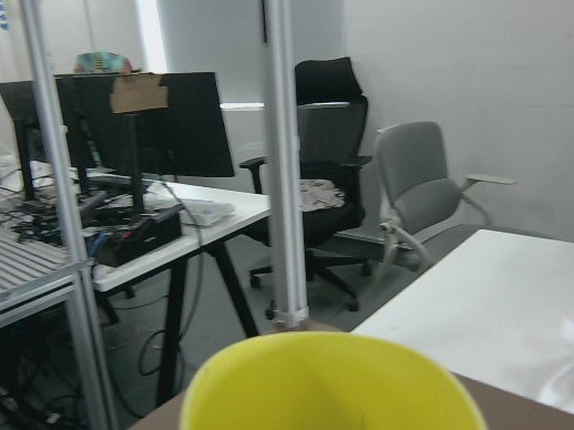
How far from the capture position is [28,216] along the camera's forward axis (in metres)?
1.494

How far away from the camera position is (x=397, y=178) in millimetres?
1972

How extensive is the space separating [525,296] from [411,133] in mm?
1158

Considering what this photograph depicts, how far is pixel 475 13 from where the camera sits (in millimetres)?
2227

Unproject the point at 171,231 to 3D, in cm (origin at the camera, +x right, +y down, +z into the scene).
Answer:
(-31.2, 4.3, 139.0)

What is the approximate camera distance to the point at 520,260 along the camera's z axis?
1.087 m

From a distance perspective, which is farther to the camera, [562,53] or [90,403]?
[562,53]

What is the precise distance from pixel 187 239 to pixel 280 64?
858mm

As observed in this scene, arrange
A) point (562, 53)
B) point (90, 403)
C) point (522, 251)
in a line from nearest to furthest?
point (522, 251), point (90, 403), point (562, 53)

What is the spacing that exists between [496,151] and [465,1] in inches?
26.70

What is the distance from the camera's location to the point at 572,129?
7.015 feet

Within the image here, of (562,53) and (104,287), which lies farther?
(562,53)

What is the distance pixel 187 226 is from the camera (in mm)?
1494

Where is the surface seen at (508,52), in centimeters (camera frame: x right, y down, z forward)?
(94.7, -69.6, 219.8)

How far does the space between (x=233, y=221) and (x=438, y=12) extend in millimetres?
1493

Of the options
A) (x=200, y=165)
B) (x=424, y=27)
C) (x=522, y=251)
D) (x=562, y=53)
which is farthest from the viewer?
(x=424, y=27)

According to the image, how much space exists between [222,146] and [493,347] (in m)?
0.915

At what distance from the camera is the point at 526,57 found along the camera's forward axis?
215.8 centimetres

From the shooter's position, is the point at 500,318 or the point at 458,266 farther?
the point at 458,266

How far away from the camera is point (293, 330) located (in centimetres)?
72.7

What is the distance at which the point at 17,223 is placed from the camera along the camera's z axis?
4.716 ft

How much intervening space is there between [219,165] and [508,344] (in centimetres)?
93.4

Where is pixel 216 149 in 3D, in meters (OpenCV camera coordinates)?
(-0.202, -0.190, 1.474)
